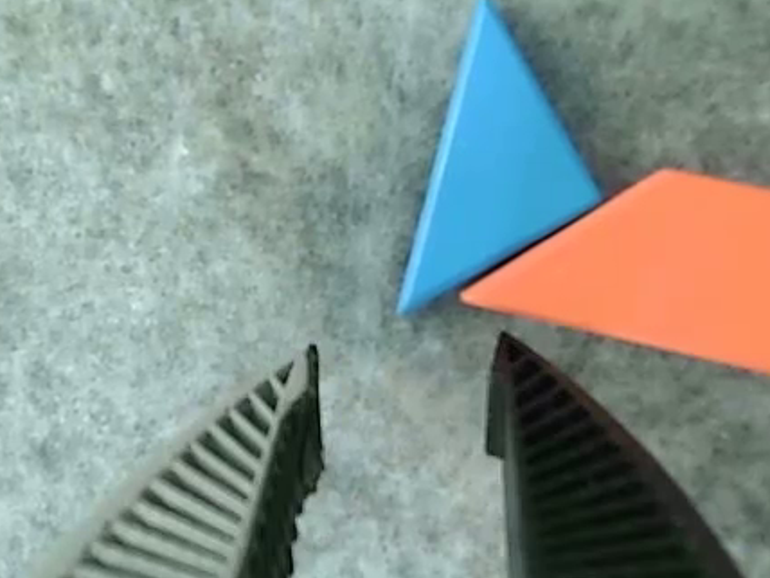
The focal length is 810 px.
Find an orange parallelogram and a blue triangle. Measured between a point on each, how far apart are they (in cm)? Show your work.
Orange parallelogram: at (731, 270), depth ≈ 11.2 cm
Blue triangle: at (497, 161), depth ≈ 11.4 cm
Difference in the image plane ≈ 3.5 cm
Depth difference = 11.4 - 11.2 = 0.2 cm
Straight-line distance = √(difference in the image plane² + depth difference²) = √(3.5² + 0.2²) = 3.5 cm
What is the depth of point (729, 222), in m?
0.111
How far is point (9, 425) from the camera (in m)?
0.137
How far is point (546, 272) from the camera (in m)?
0.115
